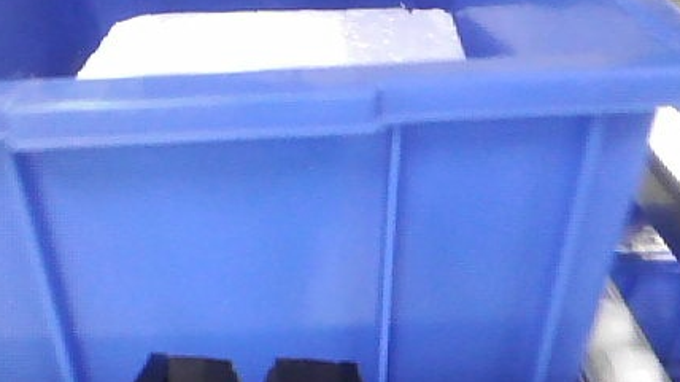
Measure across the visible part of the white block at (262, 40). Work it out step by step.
Actual size ≈ 24.4 cm
Edges: (98, 48), (458, 32)
Size in the image = sqrt((458 - 98)^2 + (48 - 32)^2) = 360 px
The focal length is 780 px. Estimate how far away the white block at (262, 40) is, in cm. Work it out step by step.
Distance from the camera = focal length * actual size / size in the image = 780 * 24.4 / 360 = 52.9 cm
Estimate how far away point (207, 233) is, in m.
0.297
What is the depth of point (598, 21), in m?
0.306
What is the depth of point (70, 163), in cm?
27.9
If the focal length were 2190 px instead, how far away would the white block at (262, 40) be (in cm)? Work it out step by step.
Distance from the camera = focal length * actual size / size in the image = 2190 * 24.4 / 360 = 148.4 cm
